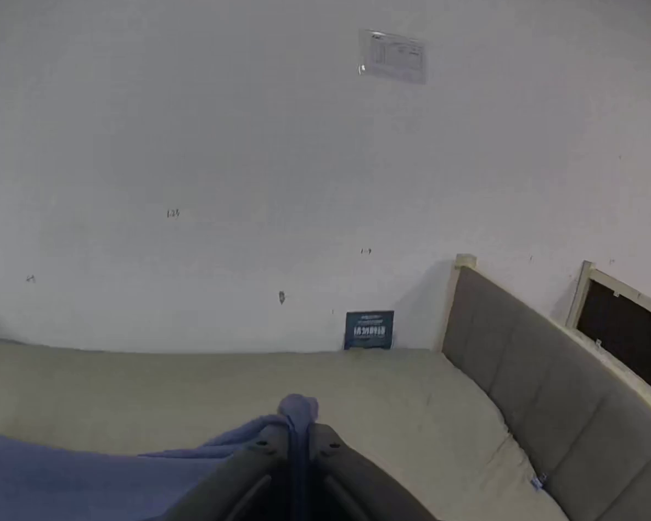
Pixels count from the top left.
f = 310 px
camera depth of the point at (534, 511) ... 0.388 meters
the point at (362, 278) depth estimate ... 1.027 meters
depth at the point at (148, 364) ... 0.857 meters
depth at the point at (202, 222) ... 0.891 meters
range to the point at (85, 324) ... 0.894 meters
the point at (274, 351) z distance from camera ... 1.040 meters
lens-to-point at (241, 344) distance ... 1.014 meters
